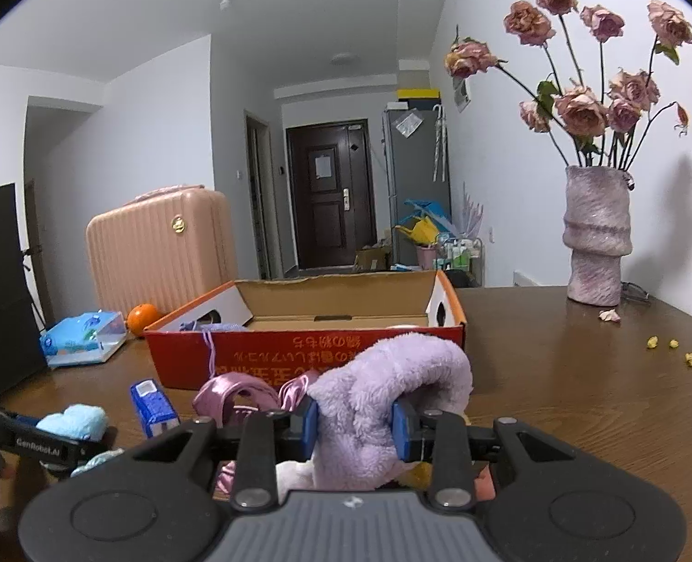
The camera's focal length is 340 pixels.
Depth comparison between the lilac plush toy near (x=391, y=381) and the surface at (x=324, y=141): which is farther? The surface at (x=324, y=141), I'd say.
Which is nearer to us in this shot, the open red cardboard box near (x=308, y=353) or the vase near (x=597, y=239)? The closer one is the open red cardboard box.
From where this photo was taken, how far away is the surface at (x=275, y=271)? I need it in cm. About 396.8 cm from the camera.
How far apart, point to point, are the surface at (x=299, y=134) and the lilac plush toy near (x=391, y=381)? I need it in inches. About 197.6 in, straight-line.
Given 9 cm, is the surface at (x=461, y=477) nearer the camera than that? yes
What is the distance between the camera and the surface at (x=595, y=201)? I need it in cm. I'd say 43.2 cm.
